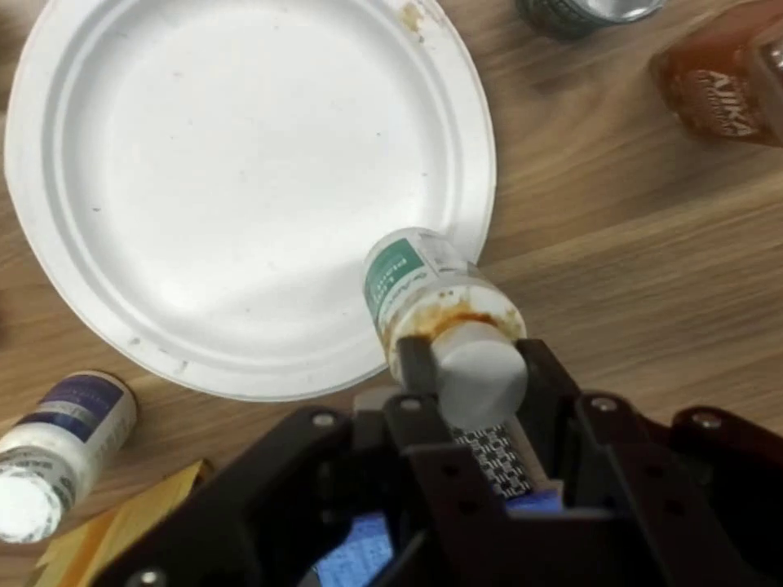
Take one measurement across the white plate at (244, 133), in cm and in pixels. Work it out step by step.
Actual size ≈ 21.9 cm
Opposite edges: (13, 200), (492, 200)
Size in pixels = 492 − 13 = 479 px
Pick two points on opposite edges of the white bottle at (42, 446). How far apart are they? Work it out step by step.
Actual size ≈ 4.4 cm
Opposite edges: (16, 423), (90, 490)
Size in pixels = √((90 − 16)² + (490 − 423)²) = 100 px
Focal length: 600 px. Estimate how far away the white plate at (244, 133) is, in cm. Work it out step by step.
Depth = focal length × actual size / size in pixels = 600 × 21.9 / 479 = 27.4 cm
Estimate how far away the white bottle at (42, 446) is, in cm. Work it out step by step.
Depth = focal length × actual size / size in pixels = 600 × 4.4 / 100 = 26.4 cm
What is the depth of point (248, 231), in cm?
29.6
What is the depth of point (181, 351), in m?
0.30
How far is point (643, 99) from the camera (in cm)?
27.7
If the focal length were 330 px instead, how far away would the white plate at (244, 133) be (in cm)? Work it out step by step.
Depth = focal length × actual size / size in pixels = 330 × 21.9 / 479 = 15.1 cm
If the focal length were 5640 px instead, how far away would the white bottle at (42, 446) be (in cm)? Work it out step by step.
Depth = focal length × actual size / size in pixels = 5640 × 4.4 / 100 = 248.2 cm
